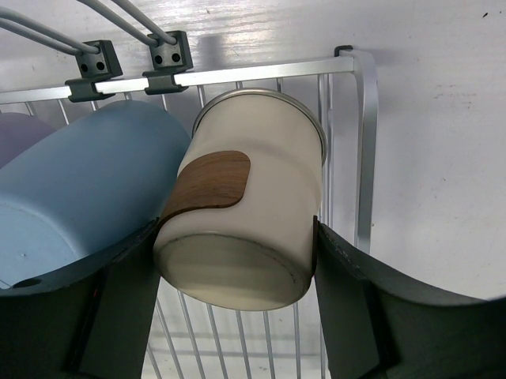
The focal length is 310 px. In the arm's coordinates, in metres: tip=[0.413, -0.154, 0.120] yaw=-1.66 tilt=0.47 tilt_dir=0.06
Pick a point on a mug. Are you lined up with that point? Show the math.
Mug: at (234, 242)
Spot straight below the gripper: (239, 228)
Error right in the image ≈ 0.003 m
Error up in the image ≈ 0.018 m, after correcting for the viewing angle (in raw pixels, the point is below the landing spot)
Image right, in the arm's axes = (cos(yaw), sin(yaw)) = (cos(-1.66), sin(-1.66)) = (-0.089, -0.996)
Image up, in the arm's axes = (-sin(yaw), cos(yaw)) = (0.996, -0.089)
Move = error right × image right + error up × image up = 0.003 × (-0.089, -0.996) + 0.018 × (0.996, -0.089) = (0.018, -0.005) m
Target = tip + move = (0.413, -0.154) + (0.018, -0.005) = (0.431, -0.159) m
Distance to move = √(0.018² + (-0.005)²) = 0.019 m
Lined up (within 0.02 m)? 0.019 < 0.02, so yes
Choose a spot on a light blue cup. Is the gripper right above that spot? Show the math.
Light blue cup: at (81, 189)
Spot straight below the gripper: (239, 228)
Error right in the image ≈ -0.058 m
Error up in the image ≈ 0.029 m
Image right, in the arm's axes = (cos(yaw), sin(yaw)) = (cos(-1.66), sin(-1.66)) = (-0.089, -0.996)
Image up, in the arm's axes = (-sin(yaw), cos(yaw)) = (0.996, -0.089)
Move = error right × image right + error up × image up = -0.058 × (-0.089, -0.996) + 0.029 × (0.996, -0.089) = (0.034, 0.055) m
Target = tip + move = (0.413, -0.154) + (0.034, 0.055) = (0.447, -0.099) m
Distance to move = √(0.034² + 0.055²) = 0.065 m
Lined up (within 0.02 m)? 0.065 ≥ 0.02, so no
